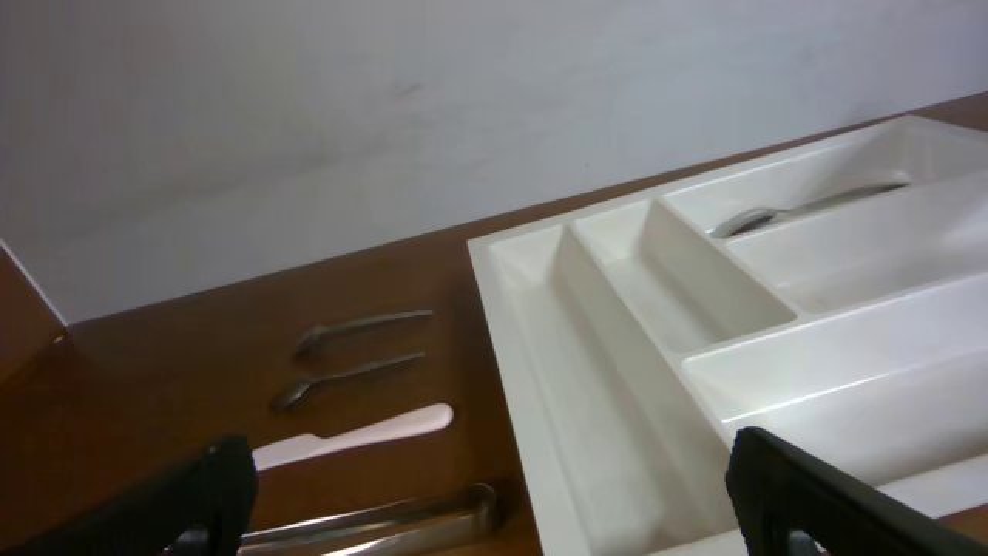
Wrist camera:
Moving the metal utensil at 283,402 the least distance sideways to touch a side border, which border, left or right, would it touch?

left

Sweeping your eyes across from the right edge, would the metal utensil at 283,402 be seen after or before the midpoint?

after

